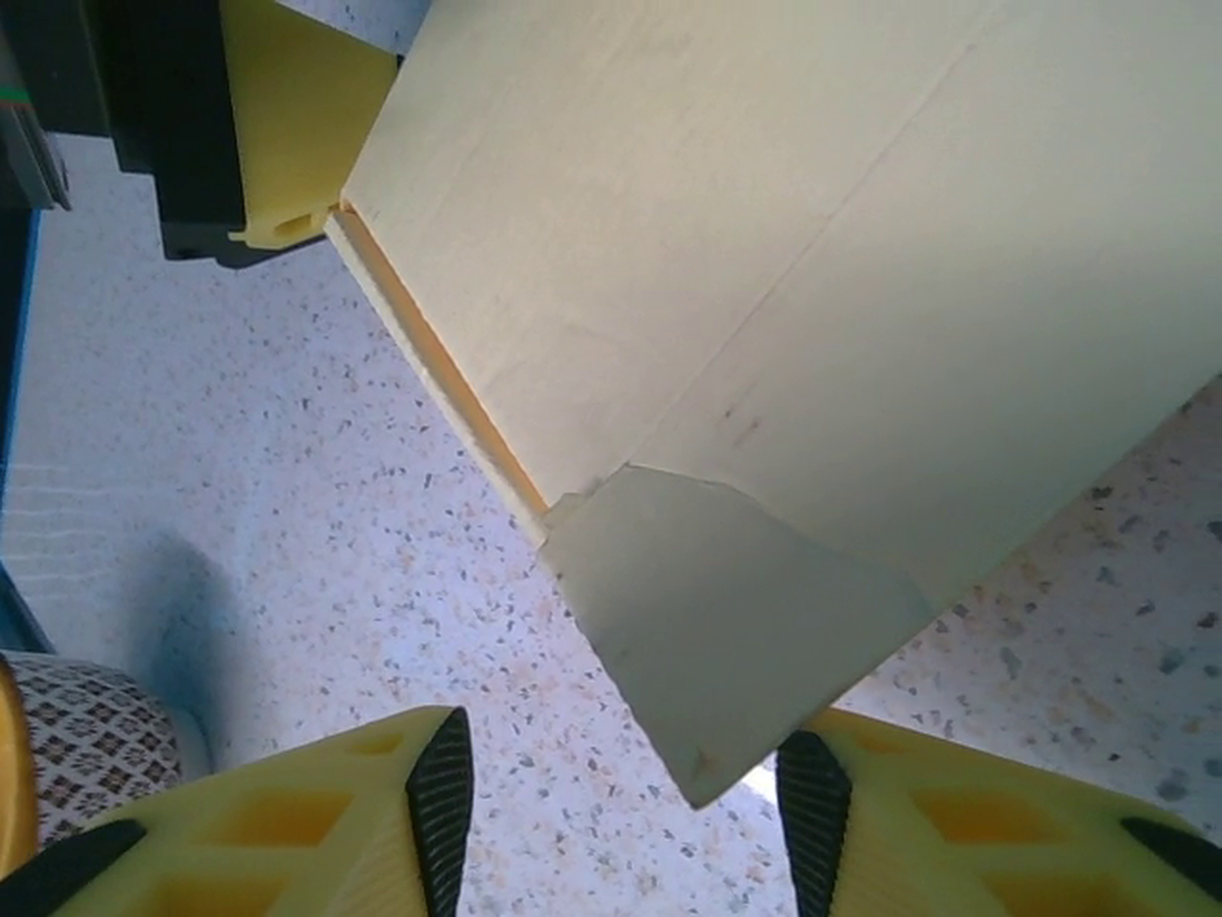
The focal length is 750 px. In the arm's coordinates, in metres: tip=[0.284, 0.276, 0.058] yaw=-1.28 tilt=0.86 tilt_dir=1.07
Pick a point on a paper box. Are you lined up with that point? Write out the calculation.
Paper box: at (802, 249)
Going straight down, the gripper lands at: (634, 740)
Error right in the picture ≈ 0.024 m
Error up in the picture ≈ 0.060 m
Picture right, in the arm's axes = (cos(yaw), sin(yaw)) = (cos(-1.28), sin(-1.28)) = (0.287, -0.958)
Picture up, in the arm's axes = (-sin(yaw), cos(yaw)) = (0.958, 0.287)
Move = error right · picture right + error up · picture up = 0.024 · (0.287, -0.958) + 0.060 · (0.958, 0.287) = (0.064, -0.006) m
Goal = tip + move = (0.284, 0.276) + (0.064, -0.006) = (0.348, 0.270) m
Length of the move = √(0.064² + (-0.006)²) = 0.064 m
Lined up (within 0.02 m)? 0.064 ≥ 0.02, so no
